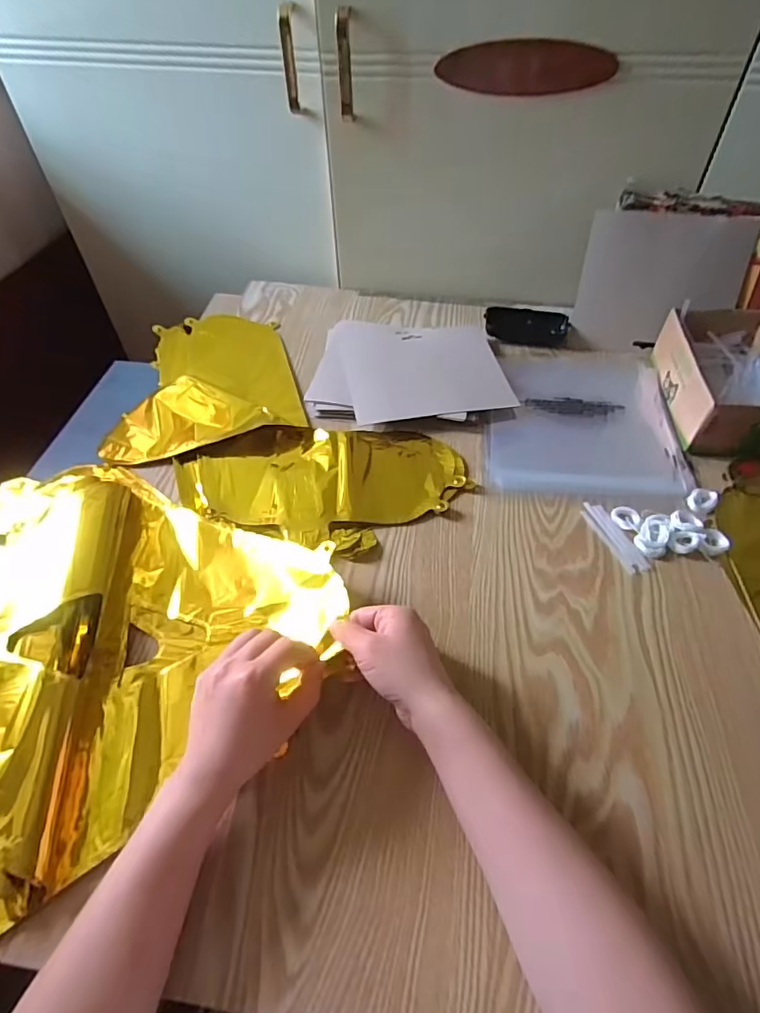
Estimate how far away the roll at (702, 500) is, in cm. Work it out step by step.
Edge pixels: (685, 500), (719, 500)
Real span ~ 3.4 cm
Apparent span = 719 - 685 = 34 px
Focal length ~ 540 px
Distance = focal length * real span / apparent span = 540 * 3.4 / 34 = 54.0 cm
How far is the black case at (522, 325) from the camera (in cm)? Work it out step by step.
Edge pixels: (484, 319), (570, 329)
Real span ~ 11.7 cm
Apparent span = sqrt((570 - 484)**2 + (329 - 319)**2) = 87 px
Distance = focal length * real span / apparent span = 540 * 11.7 / 87 = 72.6 cm
